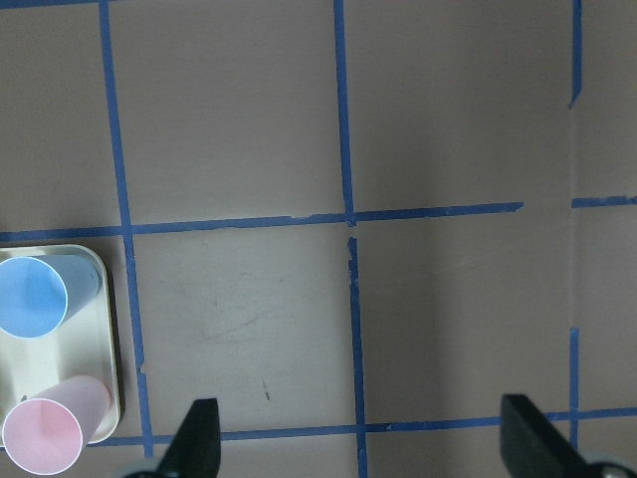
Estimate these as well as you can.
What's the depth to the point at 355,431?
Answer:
20.5 inches
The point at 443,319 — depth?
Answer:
19.9 inches
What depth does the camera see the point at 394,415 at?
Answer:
20.4 inches
